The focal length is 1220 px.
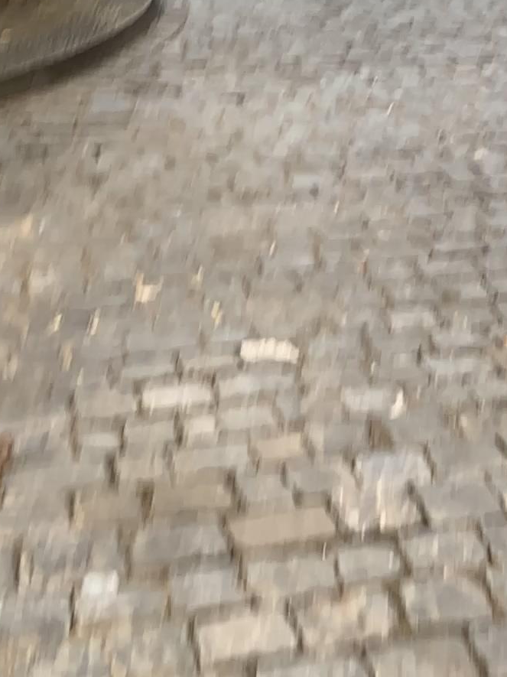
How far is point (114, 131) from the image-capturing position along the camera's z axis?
4347 mm

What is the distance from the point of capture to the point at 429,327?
300cm

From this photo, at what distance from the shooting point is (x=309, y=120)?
4497 millimetres

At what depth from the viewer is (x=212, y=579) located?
2.14 m

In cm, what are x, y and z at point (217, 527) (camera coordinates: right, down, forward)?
(-6, 34, 227)

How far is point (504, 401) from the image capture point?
105 inches

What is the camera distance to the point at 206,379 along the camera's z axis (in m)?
2.78

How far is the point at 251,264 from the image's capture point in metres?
3.34

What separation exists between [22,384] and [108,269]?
64 cm

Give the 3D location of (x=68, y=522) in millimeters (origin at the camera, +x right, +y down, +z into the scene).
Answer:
(-334, 329, 2288)

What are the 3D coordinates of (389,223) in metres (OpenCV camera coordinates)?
(0.41, -0.34, 3.60)

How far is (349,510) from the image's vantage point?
2.32m

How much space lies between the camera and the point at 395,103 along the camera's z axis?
15.4 feet
